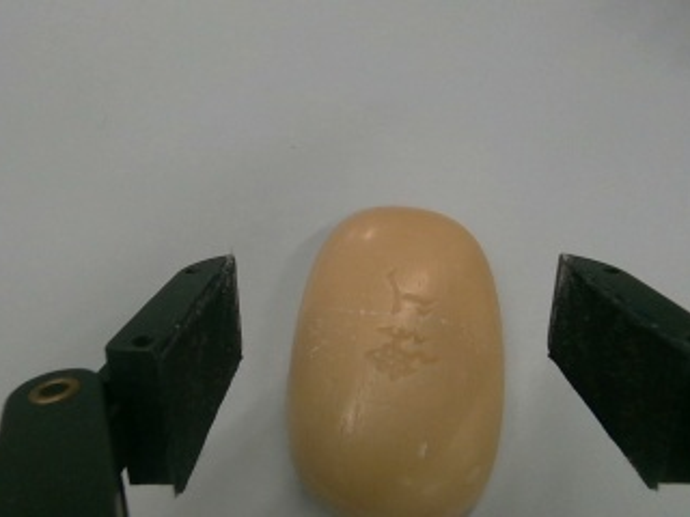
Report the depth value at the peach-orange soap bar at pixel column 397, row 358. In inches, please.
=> Around 4.8 in.
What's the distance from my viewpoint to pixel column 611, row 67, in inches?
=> Close to 8.6 in.
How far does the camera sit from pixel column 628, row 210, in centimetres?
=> I'd estimate 17.6 cm.
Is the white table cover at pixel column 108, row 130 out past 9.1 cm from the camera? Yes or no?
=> yes
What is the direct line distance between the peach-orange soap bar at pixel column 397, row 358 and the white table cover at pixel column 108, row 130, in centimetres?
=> Somewhere around 15.4 cm.
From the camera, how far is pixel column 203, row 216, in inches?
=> Its depth is about 6.8 in.
